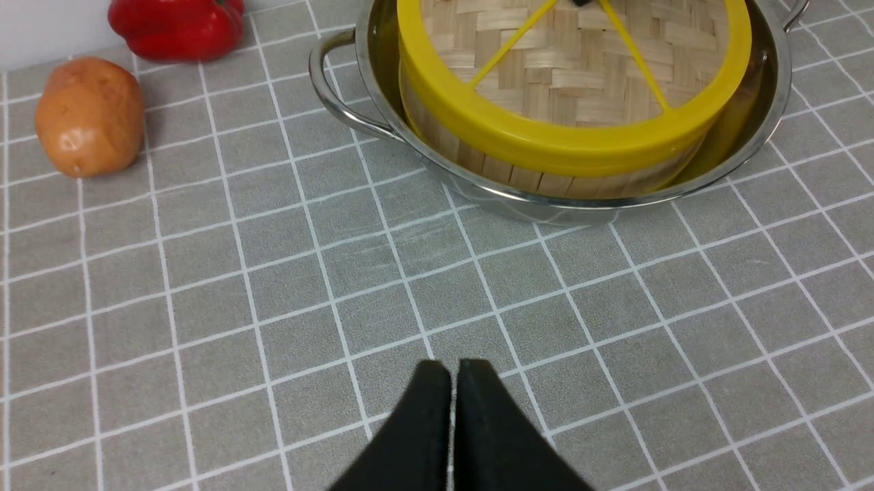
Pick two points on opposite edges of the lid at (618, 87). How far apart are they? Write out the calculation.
Actual size ≈ 19.0 cm
Edges: (413, 87), (736, 87)
Apparent size = 736 - 413 = 323 px
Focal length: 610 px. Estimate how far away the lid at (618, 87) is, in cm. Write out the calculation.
Depth = focal length · actual size / apparent size = 610 · 19.0 / 323 = 35.9 cm
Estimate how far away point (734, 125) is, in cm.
39.2
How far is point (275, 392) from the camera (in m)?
0.35
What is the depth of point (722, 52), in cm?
37.4
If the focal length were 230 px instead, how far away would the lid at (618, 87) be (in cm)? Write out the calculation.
Depth = focal length · actual size / apparent size = 230 · 19.0 / 323 = 13.5 cm
